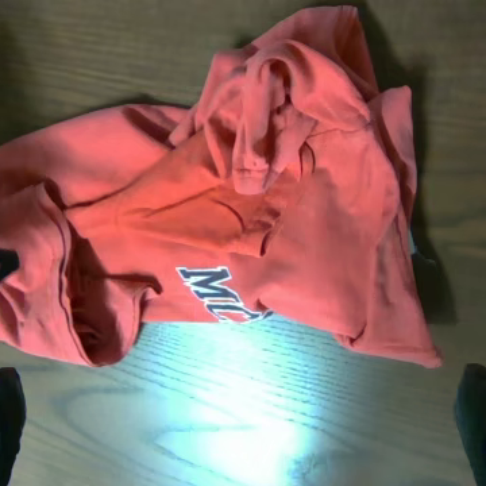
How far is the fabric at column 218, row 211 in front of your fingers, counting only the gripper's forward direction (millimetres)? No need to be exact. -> 229 mm in the pointing direction.
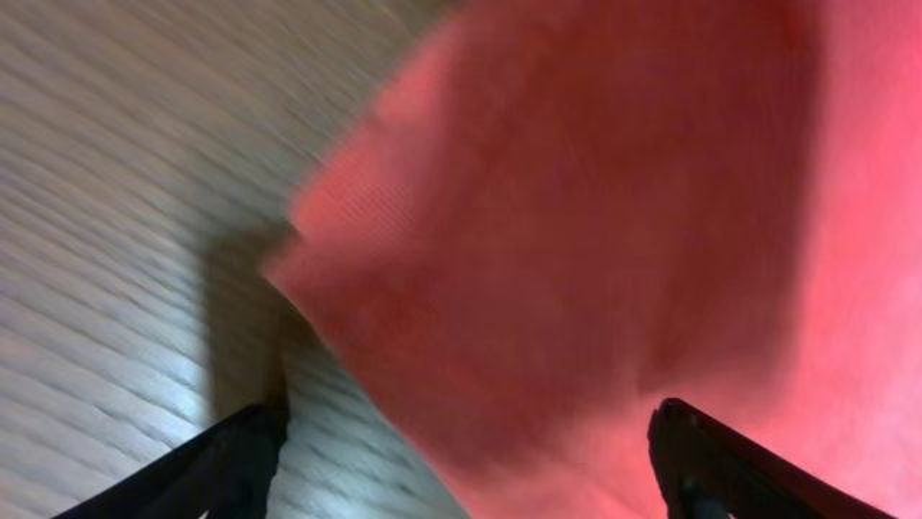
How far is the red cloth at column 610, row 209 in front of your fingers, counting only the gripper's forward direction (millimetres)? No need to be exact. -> 24 mm in the pointing direction.
